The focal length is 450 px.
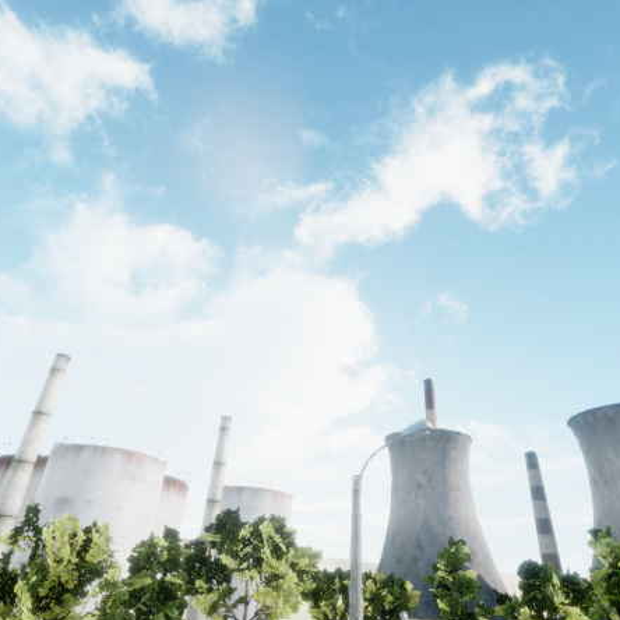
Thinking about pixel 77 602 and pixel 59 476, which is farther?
pixel 59 476

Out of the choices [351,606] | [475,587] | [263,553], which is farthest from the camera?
[475,587]

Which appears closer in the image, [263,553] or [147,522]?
[263,553]

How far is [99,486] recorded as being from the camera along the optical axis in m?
46.5

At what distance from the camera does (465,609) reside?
123 feet

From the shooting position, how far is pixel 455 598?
37.5 m

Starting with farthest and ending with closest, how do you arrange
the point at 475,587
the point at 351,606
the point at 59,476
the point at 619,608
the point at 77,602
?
the point at 59,476, the point at 475,587, the point at 619,608, the point at 77,602, the point at 351,606

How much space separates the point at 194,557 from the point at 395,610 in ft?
59.8

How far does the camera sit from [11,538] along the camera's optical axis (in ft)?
57.2

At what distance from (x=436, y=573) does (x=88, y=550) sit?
1318 inches

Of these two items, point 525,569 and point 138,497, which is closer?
point 525,569

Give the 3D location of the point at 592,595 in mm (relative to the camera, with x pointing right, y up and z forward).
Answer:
(22912, -23456, 36413)

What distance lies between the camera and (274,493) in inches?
2591

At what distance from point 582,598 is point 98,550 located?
1447 inches

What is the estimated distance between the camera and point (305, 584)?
26.8 meters

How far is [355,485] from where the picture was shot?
13.0 meters

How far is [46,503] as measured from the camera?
4570 centimetres

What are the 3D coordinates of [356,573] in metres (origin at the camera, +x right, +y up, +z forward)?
(1.23, -7.10, 11.84)

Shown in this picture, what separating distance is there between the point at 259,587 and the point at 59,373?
3358cm

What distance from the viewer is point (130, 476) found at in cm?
4845

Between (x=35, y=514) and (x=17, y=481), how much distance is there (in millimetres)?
28802

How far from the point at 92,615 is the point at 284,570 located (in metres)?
11.3

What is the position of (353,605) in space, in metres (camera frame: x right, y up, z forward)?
(1.12, -7.71, 11.46)
